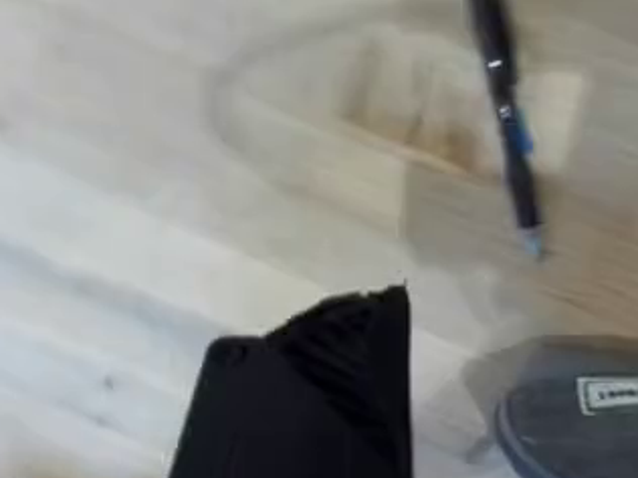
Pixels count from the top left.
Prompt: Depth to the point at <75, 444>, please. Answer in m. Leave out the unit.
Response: 0.466

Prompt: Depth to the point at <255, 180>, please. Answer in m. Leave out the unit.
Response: 0.408

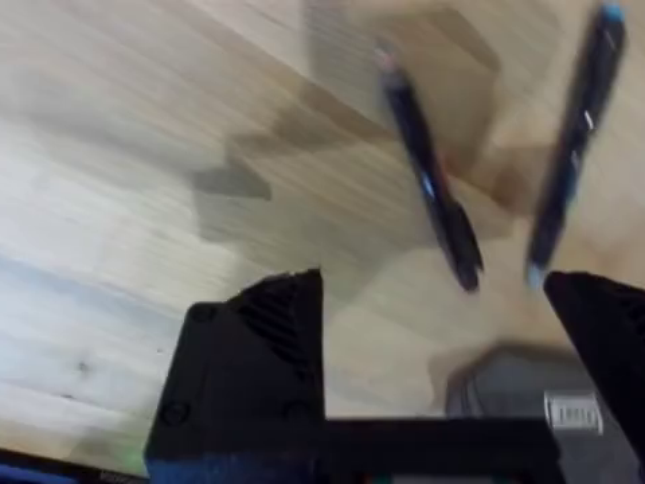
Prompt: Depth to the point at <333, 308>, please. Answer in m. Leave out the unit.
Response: 0.278

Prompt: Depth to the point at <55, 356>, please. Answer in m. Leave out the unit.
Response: 0.266

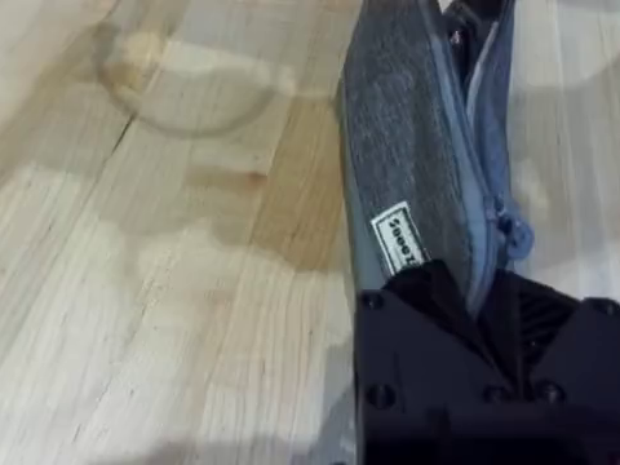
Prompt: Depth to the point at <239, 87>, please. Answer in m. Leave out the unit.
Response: 0.315

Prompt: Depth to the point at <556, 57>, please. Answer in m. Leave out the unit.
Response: 0.349

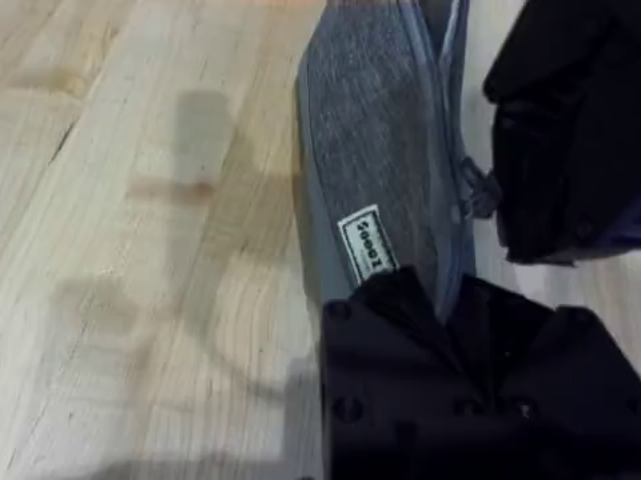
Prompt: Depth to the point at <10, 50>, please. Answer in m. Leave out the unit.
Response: 0.302

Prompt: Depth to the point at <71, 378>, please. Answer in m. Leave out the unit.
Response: 0.213

